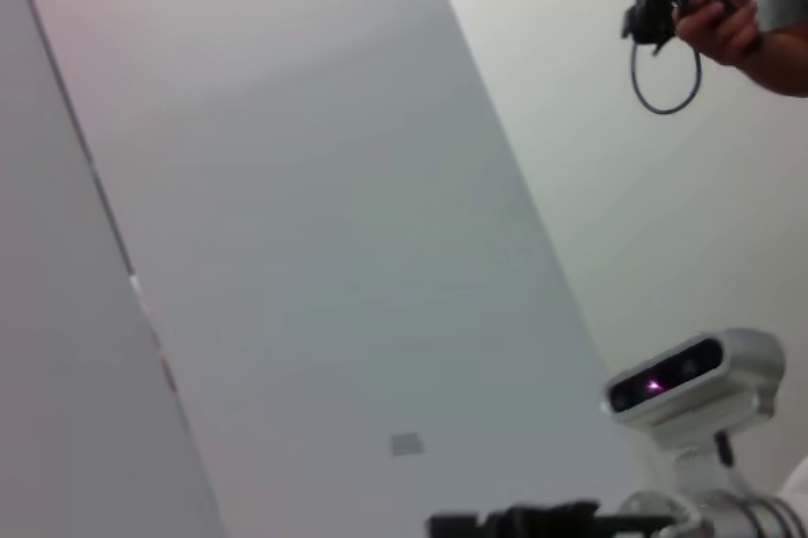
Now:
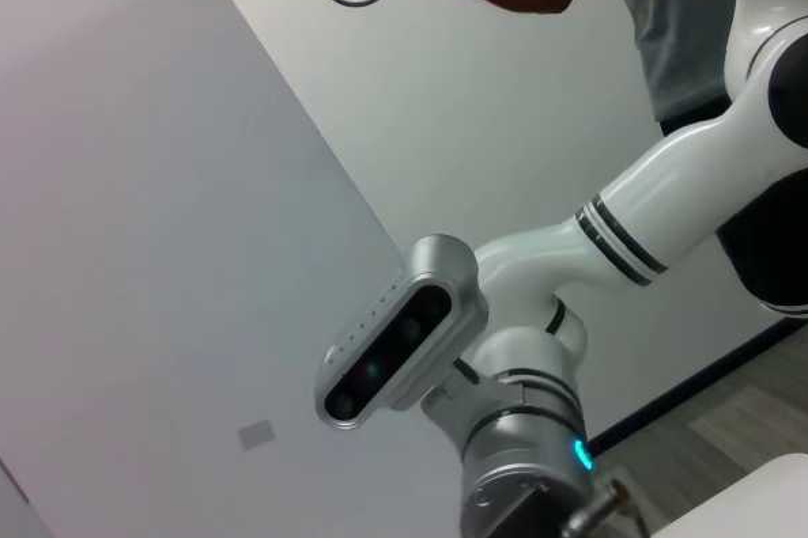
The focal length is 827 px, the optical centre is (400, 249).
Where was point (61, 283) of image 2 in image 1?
[268, 268]
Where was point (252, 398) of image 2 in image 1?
[409, 409]
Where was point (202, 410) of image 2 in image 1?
[362, 410]
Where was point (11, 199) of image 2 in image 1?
[243, 188]
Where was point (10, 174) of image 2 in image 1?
[246, 166]
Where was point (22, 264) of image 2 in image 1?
[240, 245]
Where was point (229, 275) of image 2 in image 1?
[411, 291]
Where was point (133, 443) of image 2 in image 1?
[298, 424]
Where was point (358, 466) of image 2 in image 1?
[494, 499]
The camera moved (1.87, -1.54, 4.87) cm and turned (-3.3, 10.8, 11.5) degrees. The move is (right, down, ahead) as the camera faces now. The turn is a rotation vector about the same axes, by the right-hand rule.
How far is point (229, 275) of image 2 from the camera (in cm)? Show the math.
Same point in image 1: (411, 291)
Lens distortion: small
Corrected for the turn = (411, 291) rotated by (3.3, -10.8, -11.5) degrees = (258, 256)
Shift in x = 258 - 229 = 29 px
Pixels from centre = 258 - 400 = -142 px
Depth = (focal length * move right - pixels from centre * move ahead) / shift = (827 * 1.87 - (-142) * 4.87) / 29 = (1546.49 - (-691.54)) / 29 = 2238.03 / 29 = 77.2 cm
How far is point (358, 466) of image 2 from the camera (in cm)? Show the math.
Same point in image 1: (494, 499)
Lens distortion: small
Corrected for the turn = (494, 499) rotated by (3.3, -10.8, -11.5) degrees = (381, 438)
Shift in y = 438 - 466 = -28 px
Pixels from centre = 438 - 249 = 189 px
Depth = (focal length * move down - pixels from centre * move ahead) / shift = (827 * (-1.54) - 189 * 4.87) / (-28) = (-1273.58 - 920.43) / (-28) = -2194.01 / (-28) = 78.4 cm
